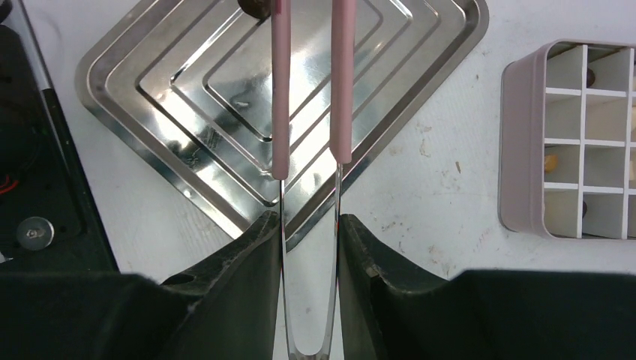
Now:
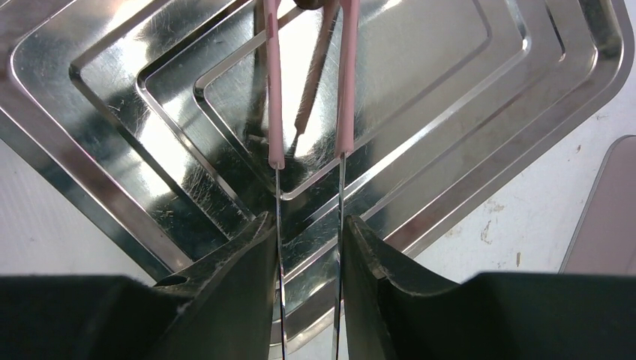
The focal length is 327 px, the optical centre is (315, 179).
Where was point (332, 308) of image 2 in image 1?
[314, 214]
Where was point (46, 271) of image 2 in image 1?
[125, 205]
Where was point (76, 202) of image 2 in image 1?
[141, 154]
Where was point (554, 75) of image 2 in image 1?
[437, 32]
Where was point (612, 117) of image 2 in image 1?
[495, 52]
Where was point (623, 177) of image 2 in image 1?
[513, 87]
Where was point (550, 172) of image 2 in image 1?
[460, 97]
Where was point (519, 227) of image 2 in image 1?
[449, 141]
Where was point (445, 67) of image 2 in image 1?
[357, 41]
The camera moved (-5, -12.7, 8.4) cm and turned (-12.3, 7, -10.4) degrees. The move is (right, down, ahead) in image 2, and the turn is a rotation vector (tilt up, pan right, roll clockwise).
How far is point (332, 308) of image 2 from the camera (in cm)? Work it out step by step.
In image 1: (314, 214)
Lens distortion: small
Without the rotation = (314, 214) rotated by (12.3, -7, 10.4) degrees = (274, 139)
Disparity in y = 139 - 308 = -169 px
Pixels from centre = 139 - 179 = -40 px
Depth = (focal length * move down - pixels from centre * move ahead) / disparity = (327 * (-12.7) - (-40) * 8.4) / (-169) = (-4152.9 - (-336)) / (-169) = -3816.9 / (-169) = 22.6 cm
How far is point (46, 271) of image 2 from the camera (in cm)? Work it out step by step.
In image 1: (125, 205)
Lens distortion: small
Without the rotation = (125, 205) rotated by (12.3, -7, 10.4) degrees = (68, 91)
Disparity in y = 91 - 271 = -180 px
Pixels from centre = 91 - 179 = -88 px
Depth = (focal length * move down - pixels from centre * move ahead) / disparity = (327 * (-12.7) - (-88) * 8.4) / (-180) = (-4152.9 - (-739.2)) / (-180) = -3413.7 / (-180) = 19.0 cm
